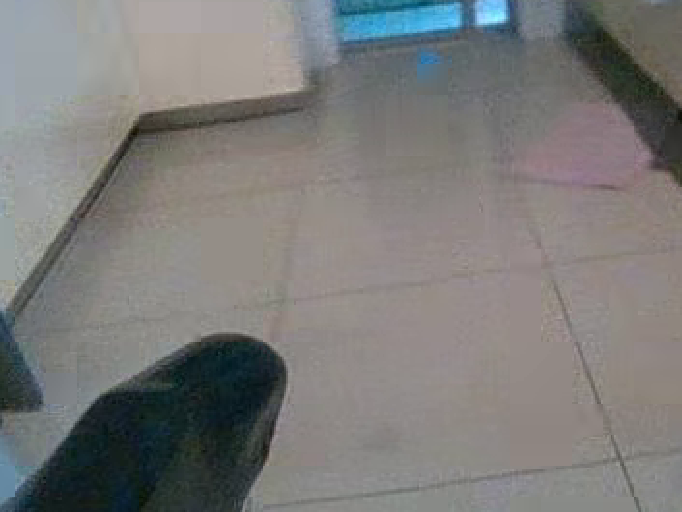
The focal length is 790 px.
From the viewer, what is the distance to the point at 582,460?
1.025 metres

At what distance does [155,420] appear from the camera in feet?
0.256

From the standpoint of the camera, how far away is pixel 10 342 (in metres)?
1.300

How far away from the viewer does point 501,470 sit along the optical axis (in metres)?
1.041

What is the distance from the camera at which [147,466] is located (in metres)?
0.072

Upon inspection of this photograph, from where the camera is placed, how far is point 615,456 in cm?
102.1

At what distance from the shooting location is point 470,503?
3.302ft

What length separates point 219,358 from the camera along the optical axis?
3.78 inches

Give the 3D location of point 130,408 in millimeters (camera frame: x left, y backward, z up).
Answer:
(20, -80, -15)

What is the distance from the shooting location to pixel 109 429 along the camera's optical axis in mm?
76

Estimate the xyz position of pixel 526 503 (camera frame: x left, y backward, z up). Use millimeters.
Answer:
(-238, -987, -321)
